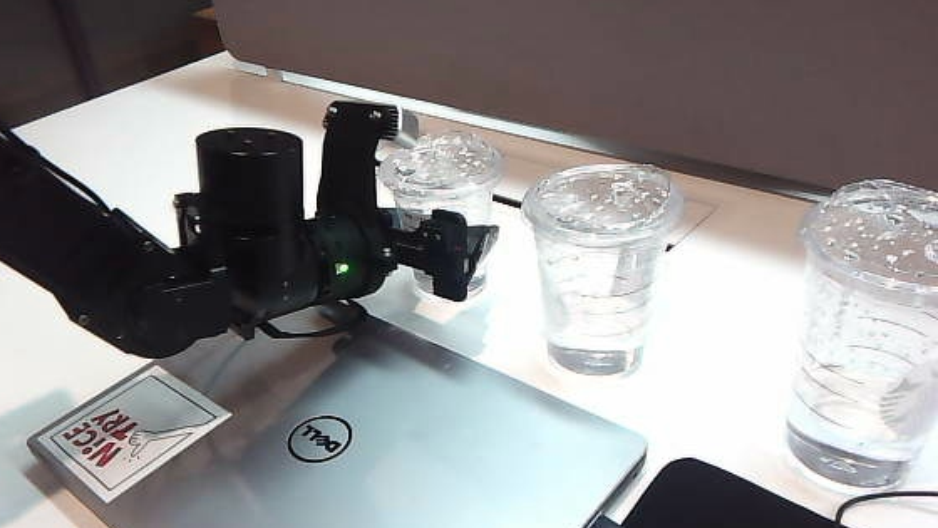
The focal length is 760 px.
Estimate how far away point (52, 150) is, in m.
0.98
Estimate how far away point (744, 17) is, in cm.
62.8
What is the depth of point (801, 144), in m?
0.66
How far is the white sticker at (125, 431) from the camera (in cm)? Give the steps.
Actual size: about 9.4 cm
Edges: (67, 472), (190, 386)
Size in pixels = sqrt((190 - 67)^2 + (472 - 386)^2) = 150 px
Distance = focal length * actual size / size in pixels = 760 * 9.4 / 150 = 47.6 cm
